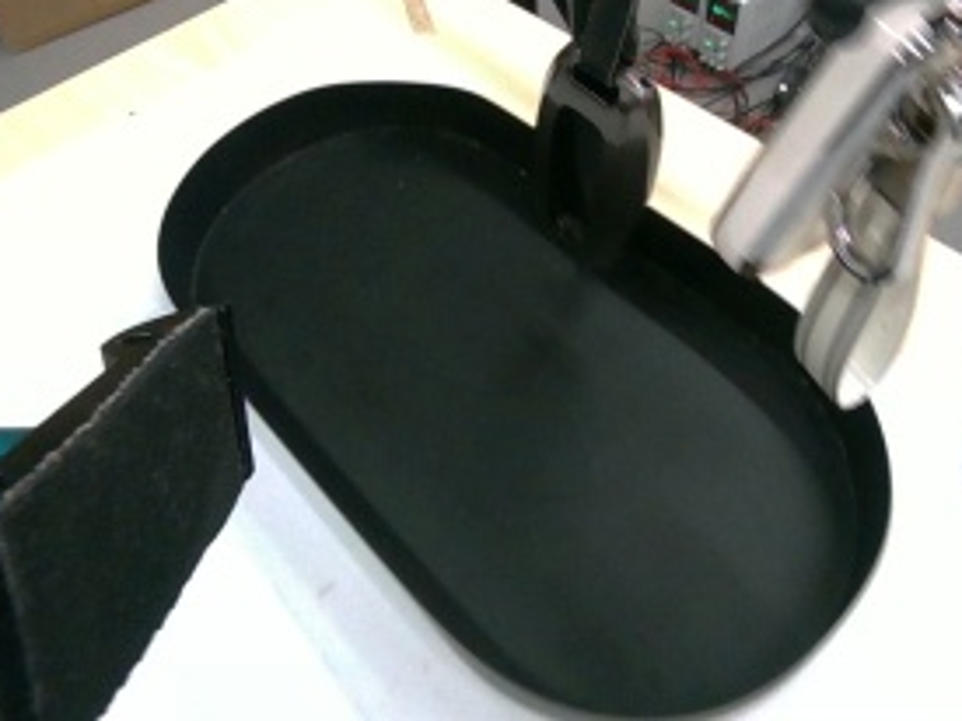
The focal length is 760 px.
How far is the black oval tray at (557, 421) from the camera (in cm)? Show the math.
True span: about 15.4 cm
Edge pixels: (368, 541), (677, 231)
Span in pixels = sqrt((677 - 368)^2 + (541 - 231)^2) = 438 px
Depth = focal length * true span / span in pixels = 760 * 15.4 / 438 = 26.7 cm
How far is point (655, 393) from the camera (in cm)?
26.9
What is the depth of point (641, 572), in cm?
23.4
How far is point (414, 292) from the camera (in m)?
0.304
